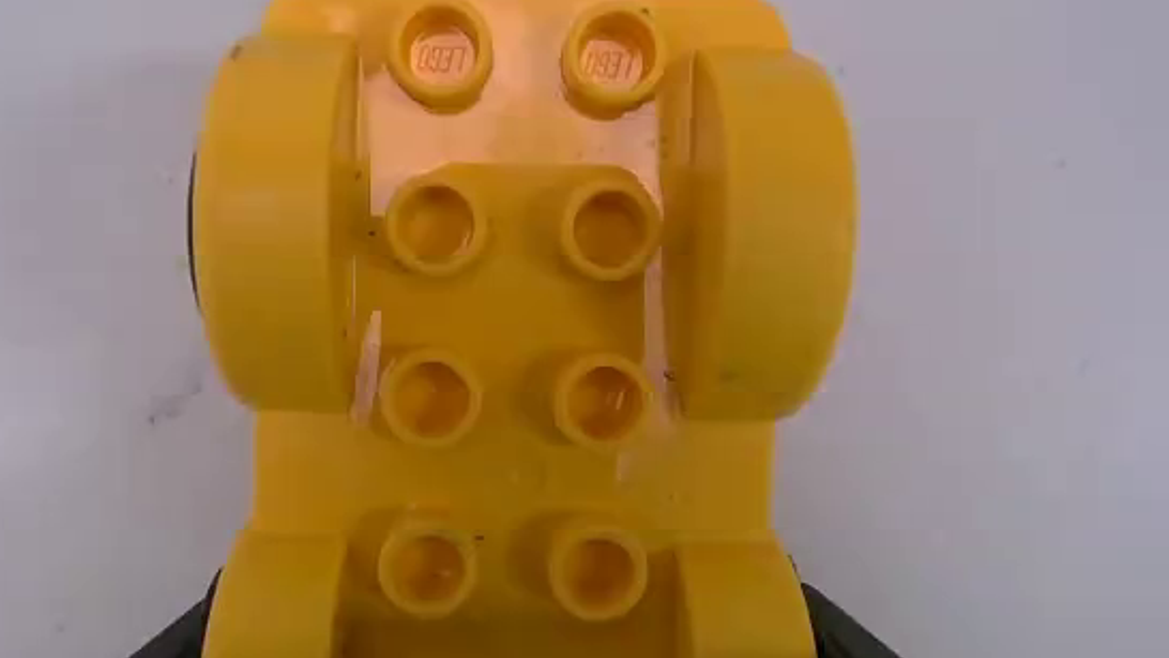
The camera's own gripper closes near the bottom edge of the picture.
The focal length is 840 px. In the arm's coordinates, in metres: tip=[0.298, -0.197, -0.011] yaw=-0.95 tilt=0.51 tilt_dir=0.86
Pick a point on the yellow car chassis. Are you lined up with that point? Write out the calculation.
Yellow car chassis: pixel (517, 496)
Spot straight below the gripper: (506, 635)
Offset right in the image ≈ 0.003 m
Offset up in the image ≈ 0.018 m
Image right, in the arm's axes = (cos(yaw), sin(yaw)) = (cos(-0.95), sin(-0.95)) = (0.582, -0.813)
Image up, in the arm's axes = (-sin(yaw), cos(yaw)) = (0.813, 0.582)
Move = offset right · image right + offset up · image up = 0.003 · (0.582, -0.813) + 0.018 · (0.813, 0.582) = (0.016, 0.008) m
Goal = tip + move = (0.298, -0.197) + (0.016, 0.008) = (0.314, -0.189) m
Length of the move = √(0.016² + 0.008²) = 0.018 m
Lined up (within 0.02 m)? 0.018 < 0.02, so yes
